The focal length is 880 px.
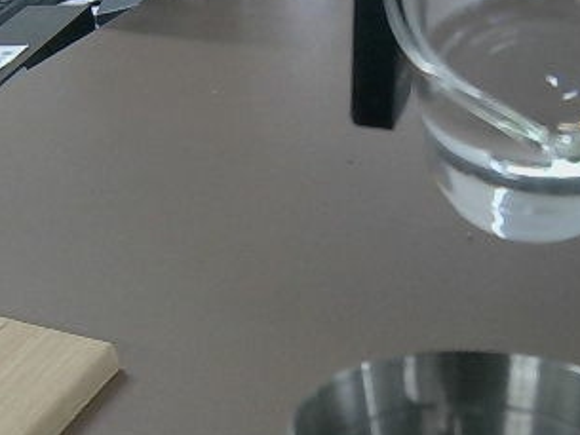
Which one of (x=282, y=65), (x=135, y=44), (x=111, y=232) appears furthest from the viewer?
(x=135, y=44)

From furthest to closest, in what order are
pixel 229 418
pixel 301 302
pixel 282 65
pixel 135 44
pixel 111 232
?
pixel 135 44 > pixel 282 65 > pixel 111 232 > pixel 301 302 > pixel 229 418

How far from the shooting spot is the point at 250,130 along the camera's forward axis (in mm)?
675

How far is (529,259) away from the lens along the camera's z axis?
49.2 centimetres

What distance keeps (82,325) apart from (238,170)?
0.581ft

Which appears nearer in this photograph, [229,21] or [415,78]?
[415,78]

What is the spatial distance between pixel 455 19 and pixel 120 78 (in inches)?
26.72

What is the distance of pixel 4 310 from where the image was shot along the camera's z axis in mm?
510

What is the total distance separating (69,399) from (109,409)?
2.0 cm

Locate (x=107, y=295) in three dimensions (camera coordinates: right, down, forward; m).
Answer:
(-0.102, 0.044, 0.511)

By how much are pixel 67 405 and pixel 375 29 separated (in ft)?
1.049

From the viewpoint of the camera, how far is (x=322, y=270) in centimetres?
50.7

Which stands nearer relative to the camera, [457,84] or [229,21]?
[457,84]

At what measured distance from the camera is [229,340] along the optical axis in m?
0.463

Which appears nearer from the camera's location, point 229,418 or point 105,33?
point 229,418

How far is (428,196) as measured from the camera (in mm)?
563

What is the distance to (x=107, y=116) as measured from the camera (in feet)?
2.363

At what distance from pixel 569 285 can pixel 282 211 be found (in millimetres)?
190

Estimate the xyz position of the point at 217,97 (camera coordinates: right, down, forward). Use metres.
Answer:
(-0.057, -0.096, 0.729)

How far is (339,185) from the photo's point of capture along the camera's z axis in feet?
1.931

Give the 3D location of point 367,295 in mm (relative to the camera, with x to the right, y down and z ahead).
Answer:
(43, 43, 483)

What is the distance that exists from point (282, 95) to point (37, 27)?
1.451ft

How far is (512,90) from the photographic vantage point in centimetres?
12.6
